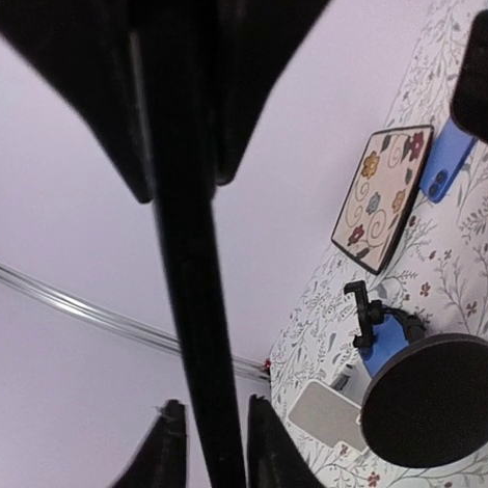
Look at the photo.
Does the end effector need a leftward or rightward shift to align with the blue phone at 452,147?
right
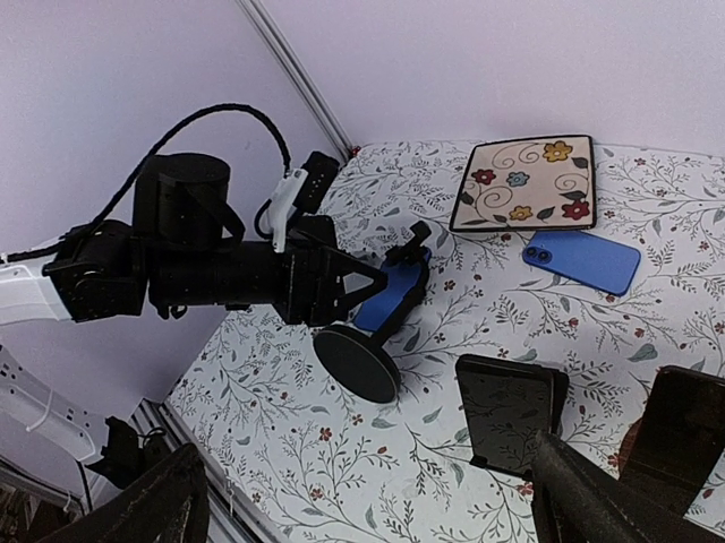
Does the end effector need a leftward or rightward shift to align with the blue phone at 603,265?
right
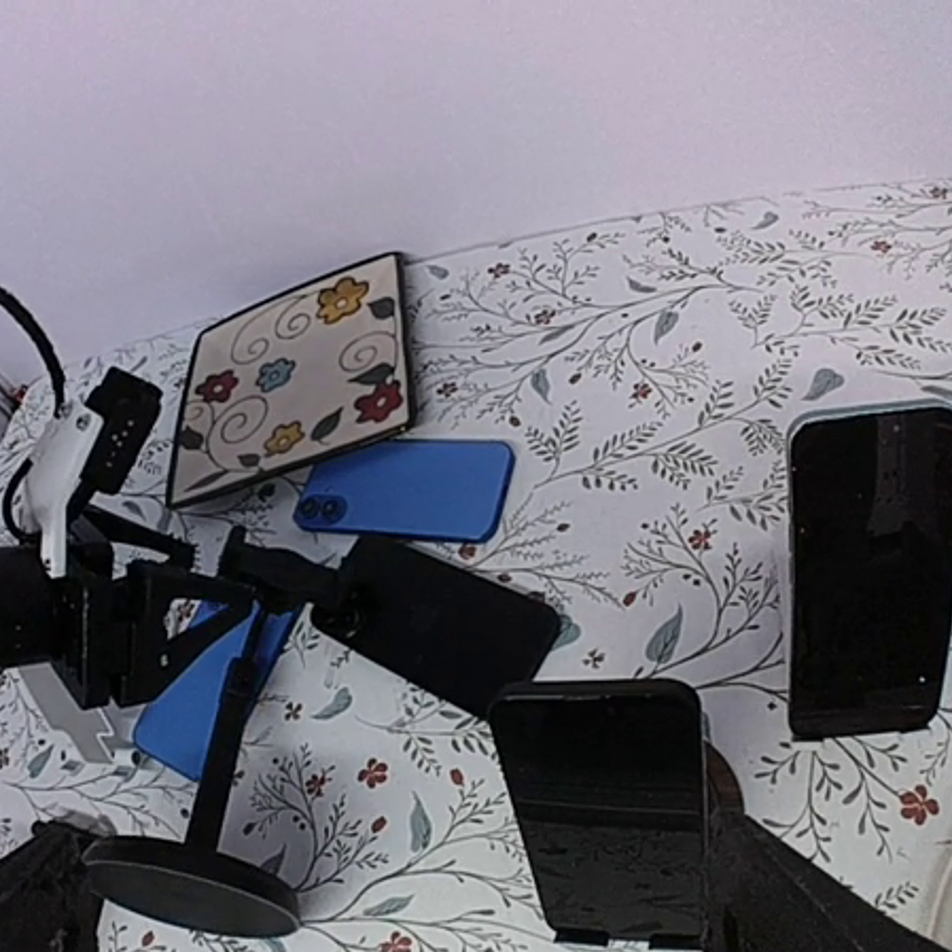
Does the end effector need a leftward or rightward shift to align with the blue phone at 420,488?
right
